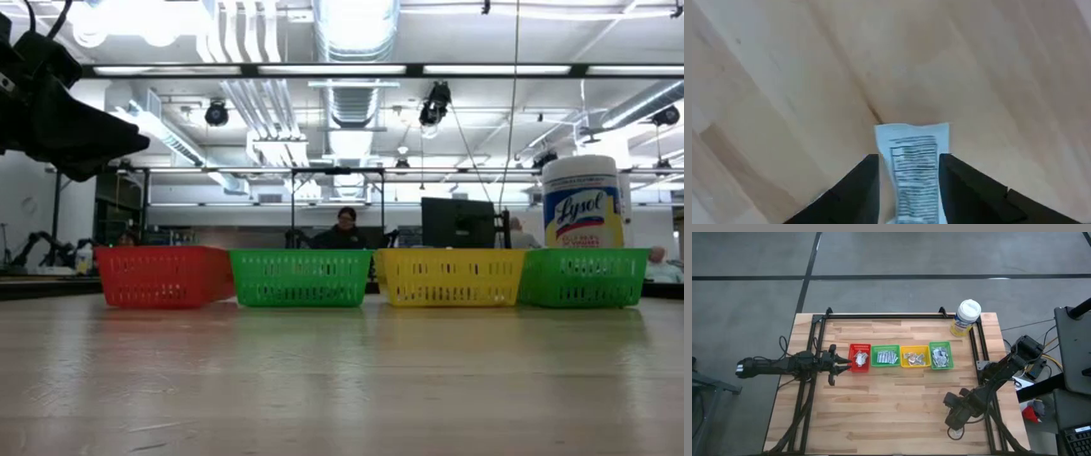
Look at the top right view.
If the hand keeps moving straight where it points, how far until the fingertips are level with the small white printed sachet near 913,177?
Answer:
22 millimetres.
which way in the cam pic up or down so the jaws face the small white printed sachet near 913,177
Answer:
Down, in its own frame.
